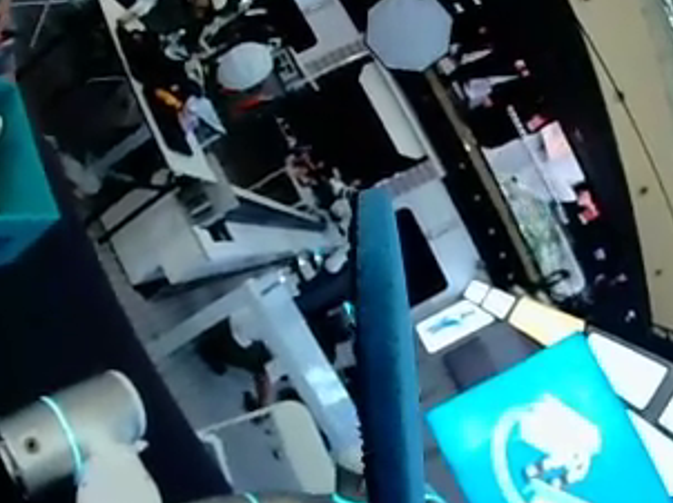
Quick one: depth of point column 627, row 12? In m, please. I'd estimate 4.62 m.
Tell me if point column 596, row 261 is farther away than point column 308, row 337. yes
What is the Euclidean distance between point column 446, row 25 and point column 462, row 435? In m, please. Close to 4.12 m.
From the camera's point of view, how much farther is point column 500, row 183 than point column 152, row 181? In m, please. Around 4.18 m deeper.
